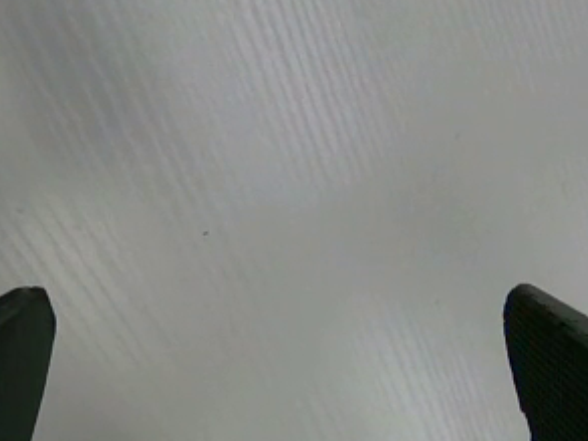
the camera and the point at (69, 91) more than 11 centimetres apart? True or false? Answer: true
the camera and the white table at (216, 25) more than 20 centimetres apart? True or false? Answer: true
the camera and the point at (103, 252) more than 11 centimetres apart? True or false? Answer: true
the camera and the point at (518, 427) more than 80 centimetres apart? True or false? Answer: false
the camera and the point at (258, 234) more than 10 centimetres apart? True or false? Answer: true
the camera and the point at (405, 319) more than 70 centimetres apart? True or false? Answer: false
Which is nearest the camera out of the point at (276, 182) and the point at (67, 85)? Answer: the point at (67, 85)
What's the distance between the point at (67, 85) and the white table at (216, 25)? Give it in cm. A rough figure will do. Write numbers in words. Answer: five centimetres
